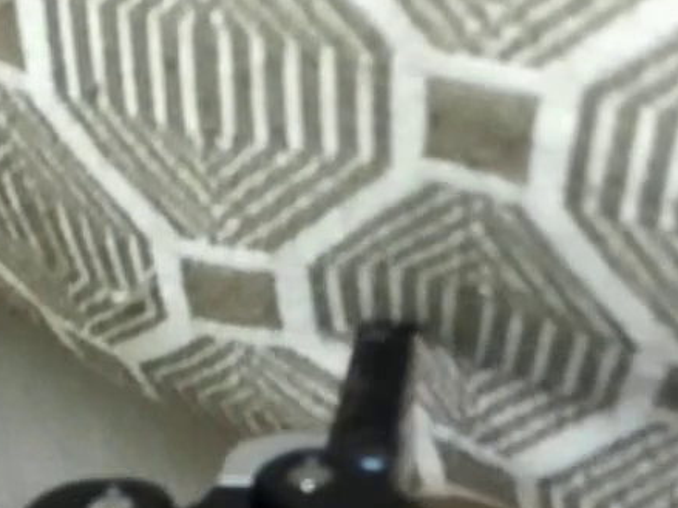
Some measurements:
* **point (118, 306) distance from viewpoint:** 17.2cm
* **point (14, 382) or point (3, 13) in front:** point (3, 13)
* **farther from lens, point (386, 175) or point (311, 355):** point (311, 355)
* **sensor-to-point (473, 82) distance:** 12.5cm
* **point (14, 382) to point (340, 125) dist:** 25.4cm
* **point (340, 125) distance to camera:** 13.6cm
